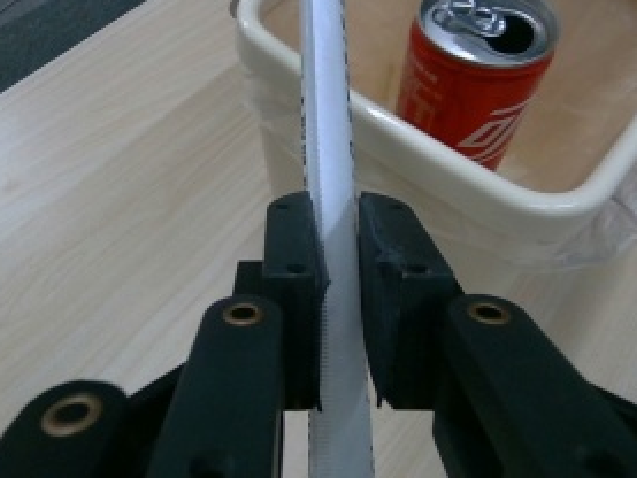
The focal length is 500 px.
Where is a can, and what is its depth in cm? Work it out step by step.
Position in the image: (484, 33)
Endpoints: (410, 30), (532, 91)
Size in pixels = √((532 - 410)² + (91 - 30)²) = 136 px
Actual size ≈ 5.2 cm
Depth = focal length · actual size / size in pixels = 500 · 5.2 / 136 = 19.1 cm
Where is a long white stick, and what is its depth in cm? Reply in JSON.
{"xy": [339, 423], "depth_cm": 8.5}
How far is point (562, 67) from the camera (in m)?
0.27
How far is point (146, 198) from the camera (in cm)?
33.4
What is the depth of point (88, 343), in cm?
28.1
